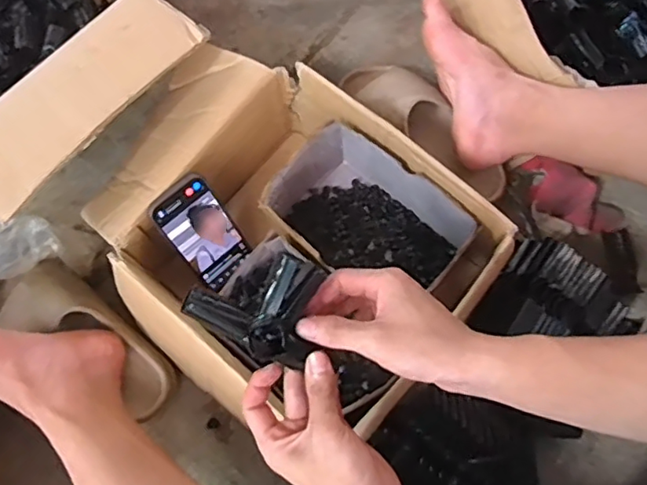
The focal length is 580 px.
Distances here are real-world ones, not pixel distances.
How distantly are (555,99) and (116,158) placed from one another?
0.557 meters

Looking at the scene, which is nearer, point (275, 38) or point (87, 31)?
point (87, 31)

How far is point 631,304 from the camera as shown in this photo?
2.284 ft

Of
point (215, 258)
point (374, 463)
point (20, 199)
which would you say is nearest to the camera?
point (374, 463)

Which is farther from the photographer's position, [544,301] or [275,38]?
[275,38]

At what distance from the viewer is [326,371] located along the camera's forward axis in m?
0.439

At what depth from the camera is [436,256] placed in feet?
2.262

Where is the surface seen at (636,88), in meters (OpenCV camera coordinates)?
(0.316, -0.156, 0.585)

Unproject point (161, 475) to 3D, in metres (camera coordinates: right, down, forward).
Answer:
(-0.154, 0.222, 0.551)

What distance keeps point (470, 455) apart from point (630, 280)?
11.57 inches

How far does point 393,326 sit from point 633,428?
18.5 centimetres

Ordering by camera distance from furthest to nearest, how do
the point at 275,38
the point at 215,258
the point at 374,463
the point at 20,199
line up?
the point at 275,38
the point at 215,258
the point at 20,199
the point at 374,463

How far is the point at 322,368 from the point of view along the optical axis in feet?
1.442

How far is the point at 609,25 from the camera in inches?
26.99

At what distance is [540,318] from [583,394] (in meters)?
0.227

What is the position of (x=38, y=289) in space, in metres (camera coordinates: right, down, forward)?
(-0.323, 0.054, 0.655)

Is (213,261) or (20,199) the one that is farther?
(213,261)

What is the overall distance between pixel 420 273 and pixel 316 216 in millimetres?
146

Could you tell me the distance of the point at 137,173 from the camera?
660 millimetres

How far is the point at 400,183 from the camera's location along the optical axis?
68.2cm

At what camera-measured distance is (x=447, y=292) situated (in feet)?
2.259

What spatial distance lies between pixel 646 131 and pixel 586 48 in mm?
178

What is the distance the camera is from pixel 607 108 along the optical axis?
1.943ft
